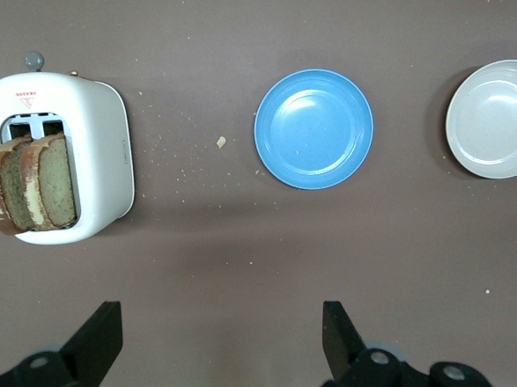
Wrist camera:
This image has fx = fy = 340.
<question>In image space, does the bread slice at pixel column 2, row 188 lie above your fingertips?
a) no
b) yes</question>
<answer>b)</answer>
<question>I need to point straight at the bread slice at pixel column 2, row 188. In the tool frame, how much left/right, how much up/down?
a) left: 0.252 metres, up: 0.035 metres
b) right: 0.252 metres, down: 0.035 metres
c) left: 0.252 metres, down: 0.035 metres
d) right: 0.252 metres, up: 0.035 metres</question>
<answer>a)</answer>
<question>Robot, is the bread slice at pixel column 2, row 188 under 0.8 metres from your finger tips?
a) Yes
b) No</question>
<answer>a)</answer>
